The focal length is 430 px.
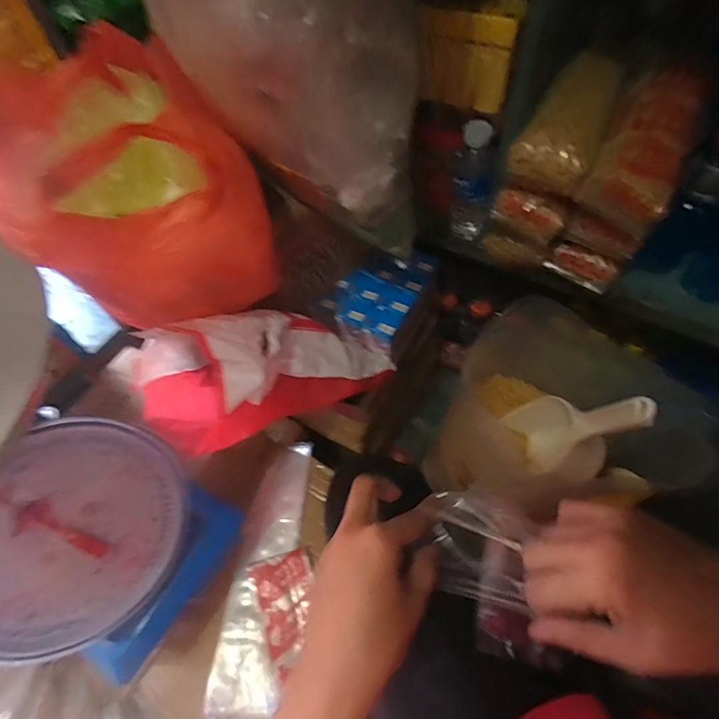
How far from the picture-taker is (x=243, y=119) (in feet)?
1.232

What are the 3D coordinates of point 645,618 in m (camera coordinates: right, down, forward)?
(0.141, 0.128, 0.210)

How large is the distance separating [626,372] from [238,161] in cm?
72.2

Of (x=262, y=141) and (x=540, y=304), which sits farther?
(x=540, y=304)

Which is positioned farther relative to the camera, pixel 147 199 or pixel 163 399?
pixel 163 399

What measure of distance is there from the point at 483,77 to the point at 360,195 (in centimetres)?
21.8

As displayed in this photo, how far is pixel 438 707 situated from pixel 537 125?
2.184ft

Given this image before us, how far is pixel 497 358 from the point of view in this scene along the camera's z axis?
0.877 m

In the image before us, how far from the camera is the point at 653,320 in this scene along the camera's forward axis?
1.950 ft

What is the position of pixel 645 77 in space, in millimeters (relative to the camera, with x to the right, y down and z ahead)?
(327, -323, 488)

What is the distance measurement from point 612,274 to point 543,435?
8.91 inches

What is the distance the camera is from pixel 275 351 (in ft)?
1.563

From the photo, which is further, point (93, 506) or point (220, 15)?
point (93, 506)

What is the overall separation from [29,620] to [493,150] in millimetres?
698

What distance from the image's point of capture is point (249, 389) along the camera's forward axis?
420 mm

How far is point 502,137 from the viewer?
0.519 m

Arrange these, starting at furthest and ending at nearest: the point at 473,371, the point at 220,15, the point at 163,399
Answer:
the point at 473,371
the point at 163,399
the point at 220,15

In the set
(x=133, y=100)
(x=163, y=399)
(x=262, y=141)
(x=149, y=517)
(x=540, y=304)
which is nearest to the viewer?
(x=133, y=100)

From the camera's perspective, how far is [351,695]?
0.221 m

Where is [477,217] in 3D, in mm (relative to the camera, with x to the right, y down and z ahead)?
(181, -218, 654)

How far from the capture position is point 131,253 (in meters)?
0.331

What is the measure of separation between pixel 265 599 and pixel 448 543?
355 mm

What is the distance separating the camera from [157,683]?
20.99 inches
